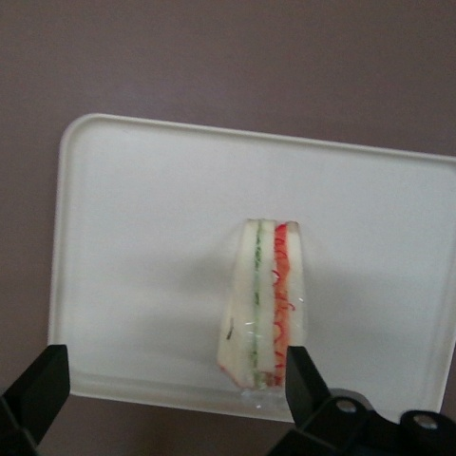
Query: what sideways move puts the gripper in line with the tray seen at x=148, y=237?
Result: That's 4.2 cm left.
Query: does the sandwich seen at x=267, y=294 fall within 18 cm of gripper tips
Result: yes
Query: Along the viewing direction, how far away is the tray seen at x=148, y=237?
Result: The camera is 34.5 cm from the tray seen at x=148, y=237.
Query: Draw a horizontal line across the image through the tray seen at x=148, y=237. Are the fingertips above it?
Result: No.
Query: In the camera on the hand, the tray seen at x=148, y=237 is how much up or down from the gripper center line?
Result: Offset is 1.7 cm up.
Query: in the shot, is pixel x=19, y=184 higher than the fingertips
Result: Yes.
